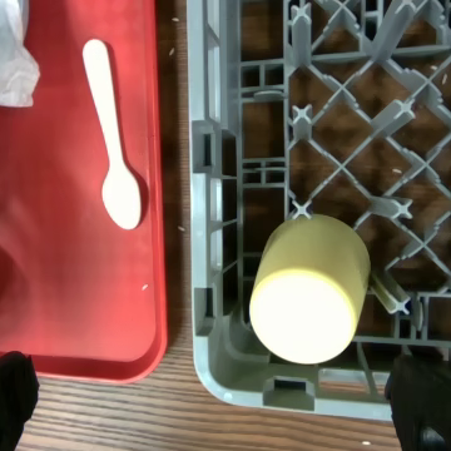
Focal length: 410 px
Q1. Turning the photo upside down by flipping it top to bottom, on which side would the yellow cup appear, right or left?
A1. right

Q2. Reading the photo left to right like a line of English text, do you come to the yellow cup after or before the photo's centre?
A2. after

